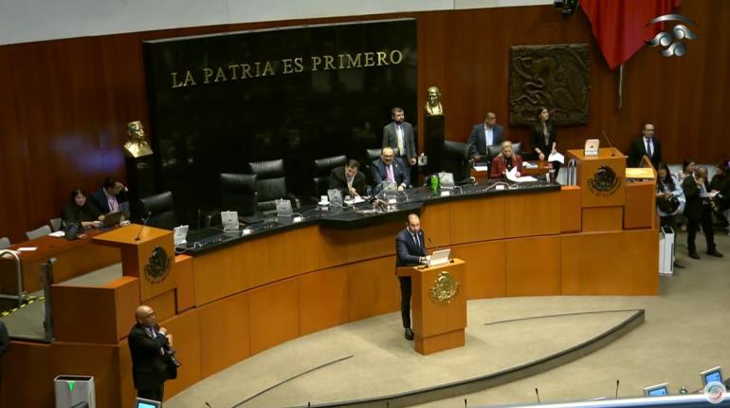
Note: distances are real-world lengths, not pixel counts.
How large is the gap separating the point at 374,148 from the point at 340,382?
4.77m

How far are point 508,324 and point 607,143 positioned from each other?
17.9 feet

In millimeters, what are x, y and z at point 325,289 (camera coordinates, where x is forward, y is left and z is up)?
(10648, 410, -895)

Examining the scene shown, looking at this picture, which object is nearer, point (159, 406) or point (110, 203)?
point (159, 406)

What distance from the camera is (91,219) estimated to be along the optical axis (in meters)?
11.1

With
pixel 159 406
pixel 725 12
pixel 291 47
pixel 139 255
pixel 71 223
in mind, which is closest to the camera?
pixel 159 406

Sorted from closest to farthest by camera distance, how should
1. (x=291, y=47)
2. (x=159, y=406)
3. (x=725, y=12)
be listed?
1. (x=159, y=406)
2. (x=291, y=47)
3. (x=725, y=12)

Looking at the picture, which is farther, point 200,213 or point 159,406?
point 200,213

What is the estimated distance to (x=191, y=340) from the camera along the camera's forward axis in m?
9.34

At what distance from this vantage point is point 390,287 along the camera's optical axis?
11.1 m

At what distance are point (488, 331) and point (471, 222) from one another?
137 cm

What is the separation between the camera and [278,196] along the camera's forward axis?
11.8m

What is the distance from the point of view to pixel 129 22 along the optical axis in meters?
12.1

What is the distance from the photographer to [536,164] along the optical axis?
45.0 ft

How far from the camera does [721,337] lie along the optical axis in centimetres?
1052

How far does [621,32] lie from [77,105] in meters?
7.89

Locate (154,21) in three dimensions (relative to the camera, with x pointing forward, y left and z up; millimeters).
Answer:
(12281, 2538, 2196)

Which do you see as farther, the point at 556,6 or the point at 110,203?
the point at 556,6

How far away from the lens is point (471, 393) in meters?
9.30

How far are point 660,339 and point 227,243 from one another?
453cm

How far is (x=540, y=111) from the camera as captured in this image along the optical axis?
1491 cm

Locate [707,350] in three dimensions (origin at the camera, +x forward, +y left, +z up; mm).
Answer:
(10156, -3410, -1457)

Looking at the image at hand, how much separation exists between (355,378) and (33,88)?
486 cm
